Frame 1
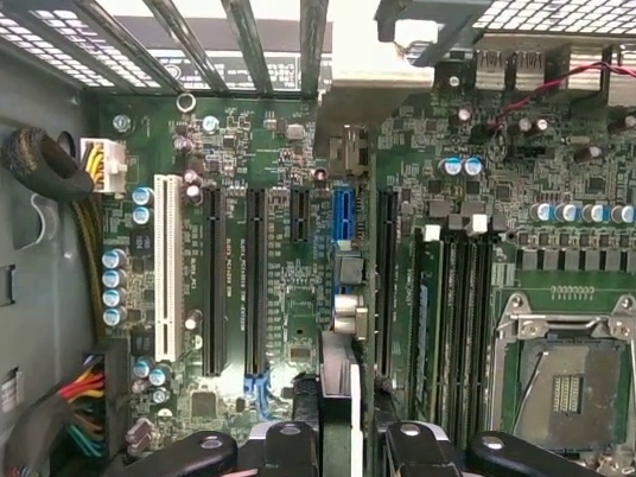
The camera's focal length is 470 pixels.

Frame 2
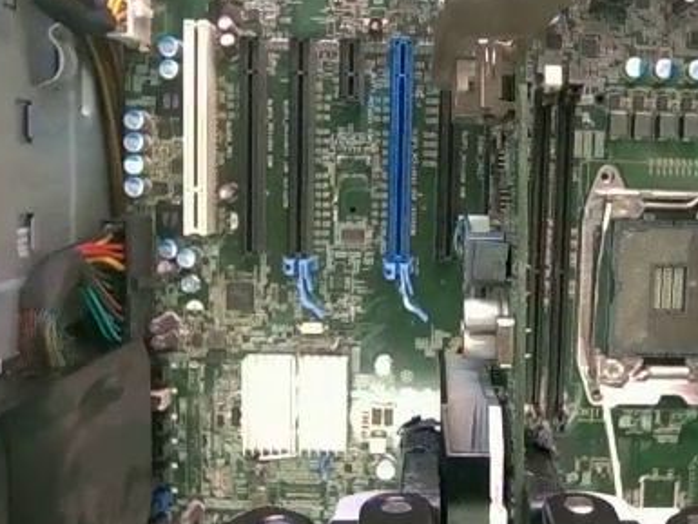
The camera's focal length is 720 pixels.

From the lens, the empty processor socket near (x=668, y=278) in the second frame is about 0.291 m away.
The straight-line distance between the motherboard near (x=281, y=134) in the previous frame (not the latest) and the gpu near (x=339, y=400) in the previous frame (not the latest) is 0.136 m.
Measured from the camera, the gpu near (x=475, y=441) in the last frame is 0.133 m away.
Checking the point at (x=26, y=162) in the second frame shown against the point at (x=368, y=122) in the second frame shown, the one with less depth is the point at (x=26, y=162) in the second frame shown.
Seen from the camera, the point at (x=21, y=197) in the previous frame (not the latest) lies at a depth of 0.174 m.
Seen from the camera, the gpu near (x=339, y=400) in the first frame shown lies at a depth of 0.125 m.
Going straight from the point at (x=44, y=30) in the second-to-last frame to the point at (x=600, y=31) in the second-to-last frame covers 0.199 m.
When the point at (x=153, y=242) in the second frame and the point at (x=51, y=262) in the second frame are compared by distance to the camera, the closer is the point at (x=51, y=262) in the second frame.
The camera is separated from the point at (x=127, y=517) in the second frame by 0.282 m.
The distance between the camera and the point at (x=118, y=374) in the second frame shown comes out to 0.270 m.
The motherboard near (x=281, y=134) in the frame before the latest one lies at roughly 0.222 m from the camera.
